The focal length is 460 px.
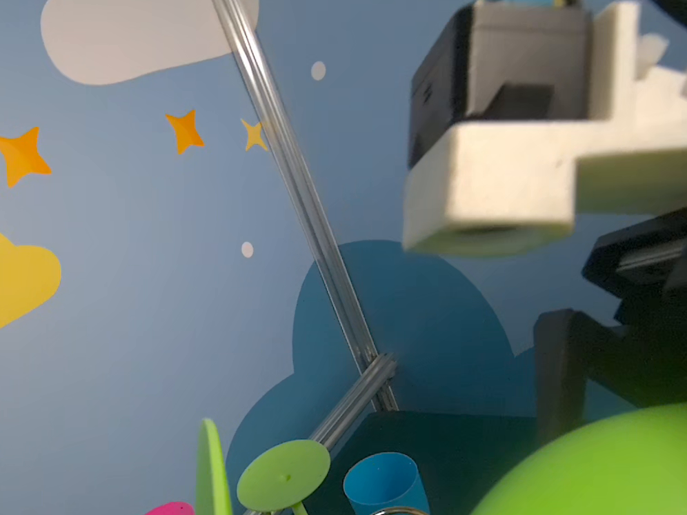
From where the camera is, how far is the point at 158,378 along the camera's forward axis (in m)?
0.585

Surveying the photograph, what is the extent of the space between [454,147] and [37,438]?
1.774ft

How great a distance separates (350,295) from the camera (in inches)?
35.99

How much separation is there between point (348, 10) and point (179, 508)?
26.17 inches

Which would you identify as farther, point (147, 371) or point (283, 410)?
point (283, 410)

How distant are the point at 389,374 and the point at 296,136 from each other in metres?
0.448

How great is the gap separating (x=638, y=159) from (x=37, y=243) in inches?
22.04

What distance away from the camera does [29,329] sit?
0.463 meters

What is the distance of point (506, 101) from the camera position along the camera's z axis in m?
0.107

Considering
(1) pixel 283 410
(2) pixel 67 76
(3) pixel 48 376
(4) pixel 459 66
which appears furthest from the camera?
(1) pixel 283 410

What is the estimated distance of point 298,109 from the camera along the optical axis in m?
0.834

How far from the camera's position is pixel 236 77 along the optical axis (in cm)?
80.5

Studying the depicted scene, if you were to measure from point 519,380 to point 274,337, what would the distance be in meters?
0.408

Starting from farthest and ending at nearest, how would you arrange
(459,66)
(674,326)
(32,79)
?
1. (32,79)
2. (674,326)
3. (459,66)

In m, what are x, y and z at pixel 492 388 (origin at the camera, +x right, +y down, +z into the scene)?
(0.247, 0.220, 0.866)

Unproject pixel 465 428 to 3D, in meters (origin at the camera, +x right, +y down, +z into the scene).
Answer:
(0.195, 0.269, 0.803)

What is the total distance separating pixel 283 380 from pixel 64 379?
376 mm

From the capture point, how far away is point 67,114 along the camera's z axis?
1.816 feet

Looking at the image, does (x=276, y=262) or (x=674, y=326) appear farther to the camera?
(x=276, y=262)

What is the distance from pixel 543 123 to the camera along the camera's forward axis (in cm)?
10.8

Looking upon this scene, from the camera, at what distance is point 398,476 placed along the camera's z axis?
528 mm

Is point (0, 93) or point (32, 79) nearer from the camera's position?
point (0, 93)

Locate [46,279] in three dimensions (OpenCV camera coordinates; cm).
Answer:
(-34.8, 2.1, 49.0)
